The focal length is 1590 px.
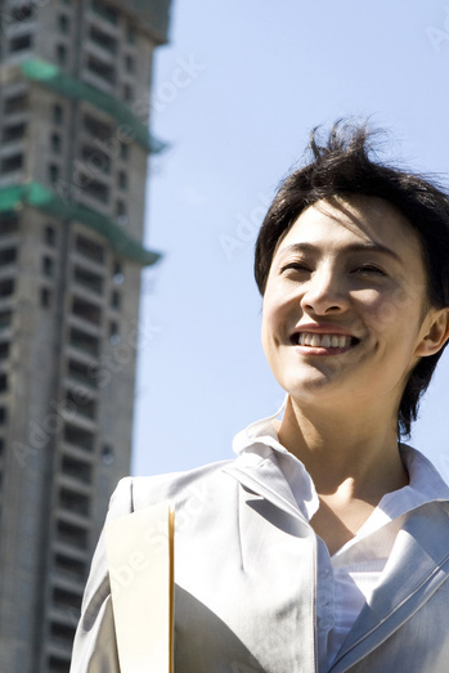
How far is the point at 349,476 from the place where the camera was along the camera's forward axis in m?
2.54

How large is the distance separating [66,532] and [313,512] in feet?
210

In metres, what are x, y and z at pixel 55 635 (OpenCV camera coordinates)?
(-6.79, 12.03, 63.46)

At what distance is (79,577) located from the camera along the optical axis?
66.4m

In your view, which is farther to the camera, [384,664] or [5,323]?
[5,323]

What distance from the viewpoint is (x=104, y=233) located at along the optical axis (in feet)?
231

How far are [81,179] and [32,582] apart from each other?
60.2ft

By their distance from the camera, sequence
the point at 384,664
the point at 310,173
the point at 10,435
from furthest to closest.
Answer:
1. the point at 10,435
2. the point at 310,173
3. the point at 384,664

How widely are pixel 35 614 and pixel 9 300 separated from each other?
532 inches

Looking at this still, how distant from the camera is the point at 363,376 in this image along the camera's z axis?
2462 millimetres

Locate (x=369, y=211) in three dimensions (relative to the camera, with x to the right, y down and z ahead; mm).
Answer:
(232, -199, 2543)

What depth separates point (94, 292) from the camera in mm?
69469

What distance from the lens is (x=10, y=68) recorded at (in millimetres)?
71024

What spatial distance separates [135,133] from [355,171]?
71102 mm

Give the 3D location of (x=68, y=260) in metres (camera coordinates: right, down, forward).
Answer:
(-6.75, -3.29, 68.88)

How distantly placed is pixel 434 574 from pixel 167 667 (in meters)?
0.42

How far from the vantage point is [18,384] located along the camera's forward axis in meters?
65.9

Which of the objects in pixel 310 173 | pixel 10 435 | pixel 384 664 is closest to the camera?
pixel 384 664

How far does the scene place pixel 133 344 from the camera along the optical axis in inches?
2794

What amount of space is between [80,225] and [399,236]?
67.6m

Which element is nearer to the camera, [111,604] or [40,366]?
[111,604]

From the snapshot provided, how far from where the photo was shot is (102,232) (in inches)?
2761

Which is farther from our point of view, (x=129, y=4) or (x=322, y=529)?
(x=129, y=4)
